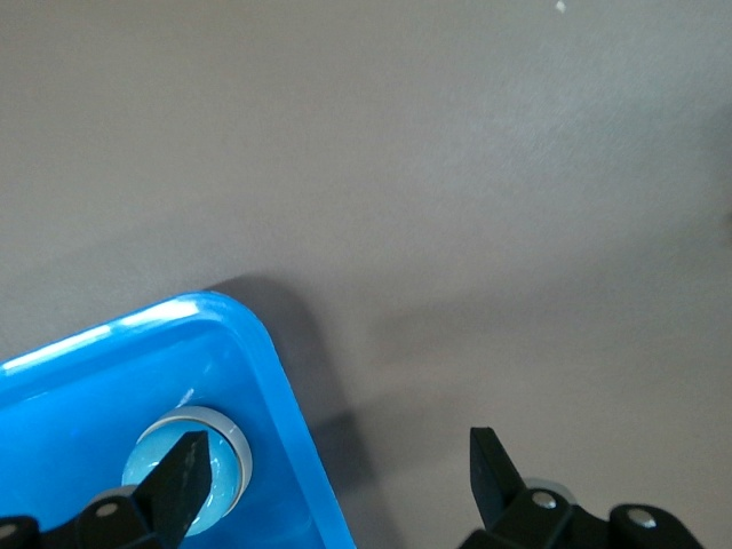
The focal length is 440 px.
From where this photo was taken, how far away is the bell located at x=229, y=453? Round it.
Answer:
about 9 inches
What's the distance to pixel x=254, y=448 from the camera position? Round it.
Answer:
about 10 inches
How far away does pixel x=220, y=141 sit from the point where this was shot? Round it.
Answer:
about 9 inches
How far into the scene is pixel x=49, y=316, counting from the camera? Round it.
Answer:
about 10 inches
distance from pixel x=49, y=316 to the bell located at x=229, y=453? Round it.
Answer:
about 5 inches
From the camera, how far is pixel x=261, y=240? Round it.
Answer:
about 9 inches
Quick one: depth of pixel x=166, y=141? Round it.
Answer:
about 9 inches
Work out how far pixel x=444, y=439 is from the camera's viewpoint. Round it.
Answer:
about 10 inches
